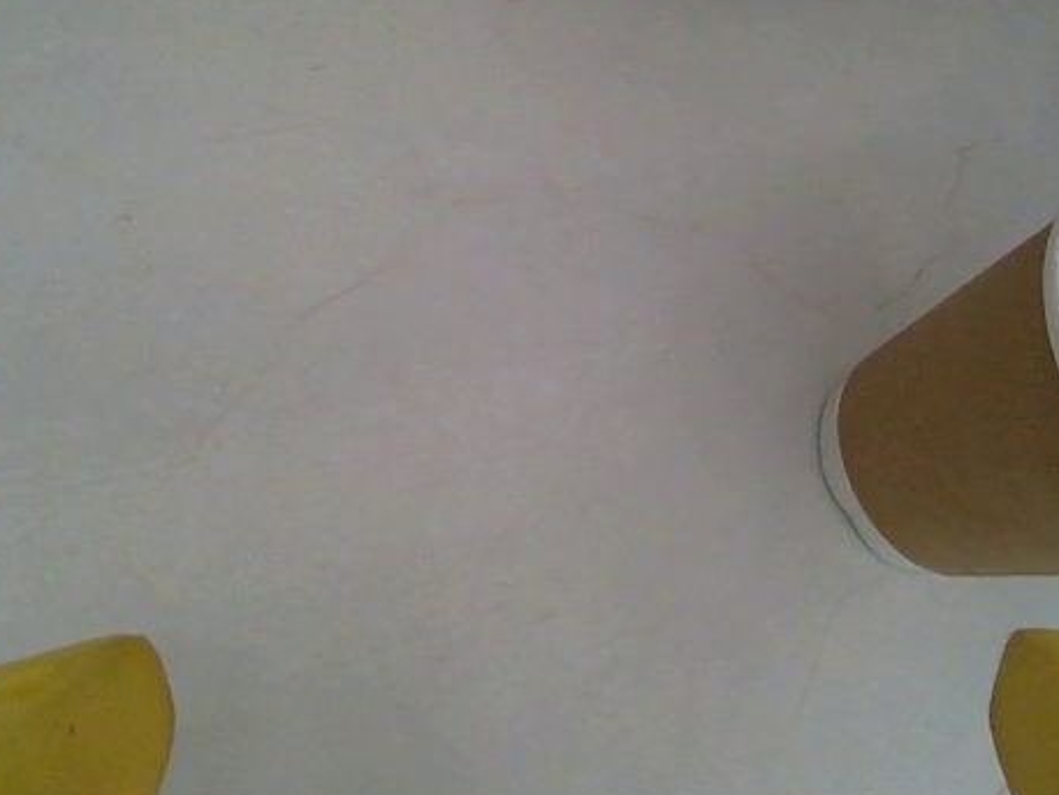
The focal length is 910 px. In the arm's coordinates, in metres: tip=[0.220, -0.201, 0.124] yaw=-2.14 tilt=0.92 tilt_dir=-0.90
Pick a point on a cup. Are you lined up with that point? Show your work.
Cup: pixel (983, 425)
Spot straight below the gripper: (370, 707)
Error right in the image: about 0.109 m
Error up in the image: about 0.052 m
Image right, in the arm's axes = (cos(yaw), sin(yaw)) = (cos(-2.14), sin(-2.14)) = (-0.539, -0.842)
Image up, in the arm's axes = (-sin(yaw), cos(yaw)) = (0.842, -0.539)
Move = error right * image right + error up * image up = 0.109 * (-0.539, -0.842) + 0.052 * (0.842, -0.539) = (-0.015, -0.120) m
Target = tip + move = (0.220, -0.201) + (-0.015, -0.120) = (0.205, -0.321) m
Distance to move = sqrt((-0.015)^2 + (-0.120)^2) = 0.121 m
Lined up (within 0.02 m)? 0.121 >= 0.02, so no
